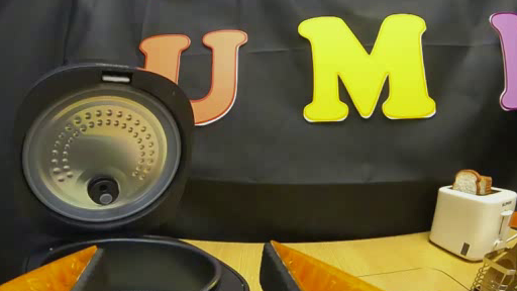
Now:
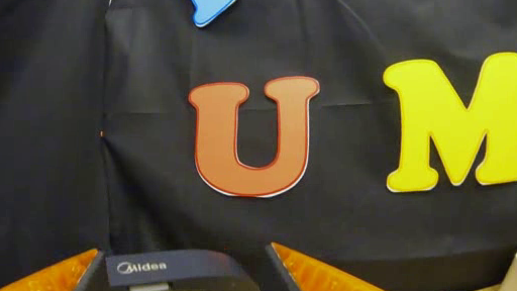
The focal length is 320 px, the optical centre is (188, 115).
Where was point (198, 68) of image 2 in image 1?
[149, 24]
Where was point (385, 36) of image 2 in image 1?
[302, 1]
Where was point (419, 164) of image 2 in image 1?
[330, 98]
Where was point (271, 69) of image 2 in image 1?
[209, 24]
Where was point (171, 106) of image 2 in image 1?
[123, 53]
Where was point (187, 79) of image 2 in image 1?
[139, 32]
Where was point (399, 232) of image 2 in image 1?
[318, 156]
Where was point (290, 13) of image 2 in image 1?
out of view
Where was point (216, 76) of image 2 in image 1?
[163, 30]
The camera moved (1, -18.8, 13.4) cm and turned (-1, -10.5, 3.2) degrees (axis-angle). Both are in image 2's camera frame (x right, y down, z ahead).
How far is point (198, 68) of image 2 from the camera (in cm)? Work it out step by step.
Match in image 1: (149, 24)
Lens distortion: too large to triangulate
Depth ≈ 80.6 cm
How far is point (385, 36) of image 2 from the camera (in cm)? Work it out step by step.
Match in image 1: (302, 1)
Lens distortion: too large to triangulate
Depth ≈ 54.0 cm
